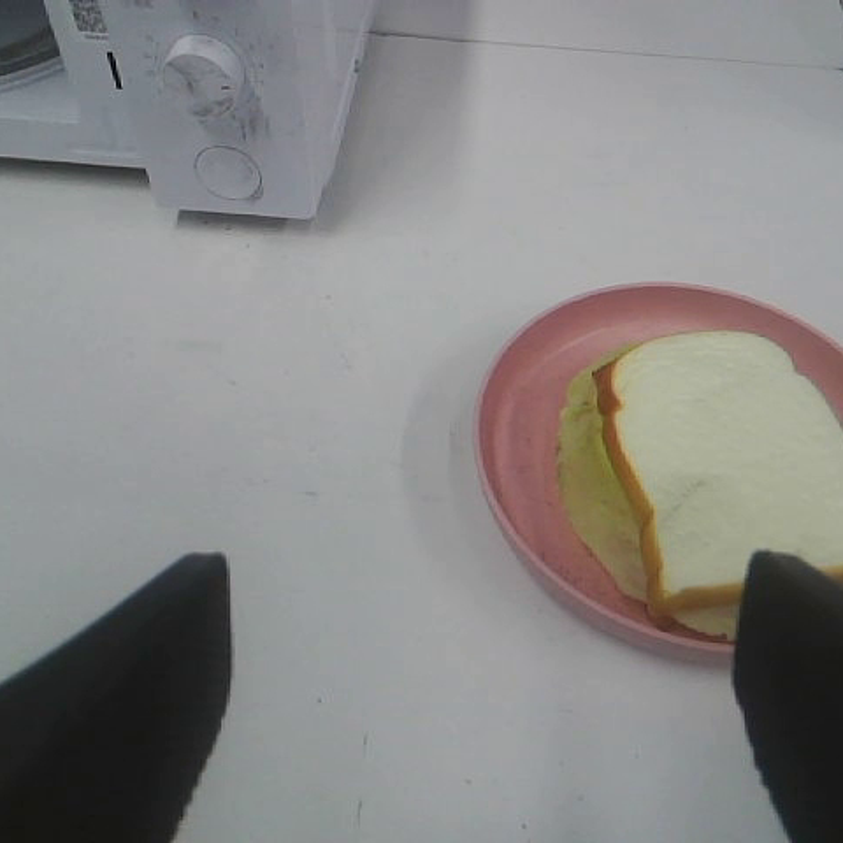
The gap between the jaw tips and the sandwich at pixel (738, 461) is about 0.277 meters.
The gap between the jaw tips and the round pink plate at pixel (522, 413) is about 0.322 meters.
